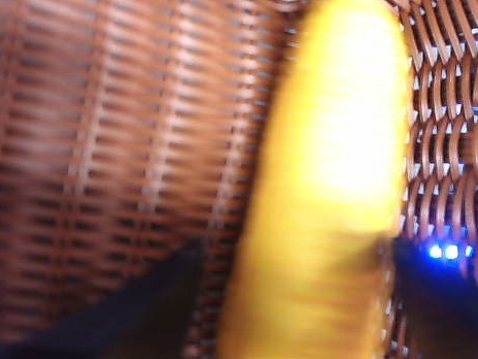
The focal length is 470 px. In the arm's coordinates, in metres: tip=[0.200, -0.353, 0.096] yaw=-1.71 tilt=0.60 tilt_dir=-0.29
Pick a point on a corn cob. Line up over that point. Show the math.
Corn cob: at (327, 219)
Where the gripper would land: (297, 251)
Offset right in the image ≈ 0.009 m
Offset up in the image ≈ 0.009 m
Image right, in the arm's axes = (cos(yaw), sin(yaw)) = (cos(-1.71), sin(-1.71)) = (-0.139, -0.990)
Image up, in the arm's axes = (-sin(yaw), cos(yaw)) = (0.990, -0.139)
Move = offset right · image right + offset up · image up = 0.009 · (-0.139, -0.990) + 0.009 · (0.990, -0.139) = (0.008, -0.010) m
New position = tip + move = (0.200, -0.353) + (0.008, -0.010) = (0.208, -0.363) m
Length of the move = √(0.008² + (-0.010)²) = 0.013 m
Lined up before the move (within 0.02 m)? 0.013 < 0.02, so yes
